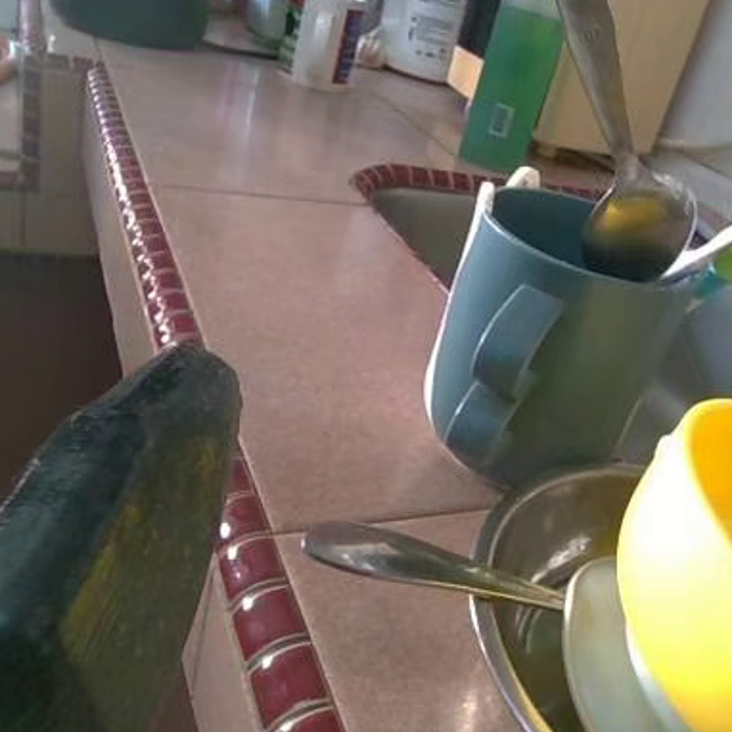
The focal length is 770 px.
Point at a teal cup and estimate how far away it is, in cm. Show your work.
Pixel: (547, 355)
Edge pixels: (448, 297), (645, 391)
Size in pixels = √((645 − 448)² + (391 − 297)²) = 218 px
Real size ≈ 7.7 cm
Distance from the camera = focal length × real size ÷ size in pixels = 770 × 7.7 ÷ 218 = 27.2 cm
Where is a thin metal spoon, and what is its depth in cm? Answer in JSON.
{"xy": [351, 547], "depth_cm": 18.8}
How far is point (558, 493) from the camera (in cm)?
25.3
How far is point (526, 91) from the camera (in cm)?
66.1
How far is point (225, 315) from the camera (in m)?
0.351
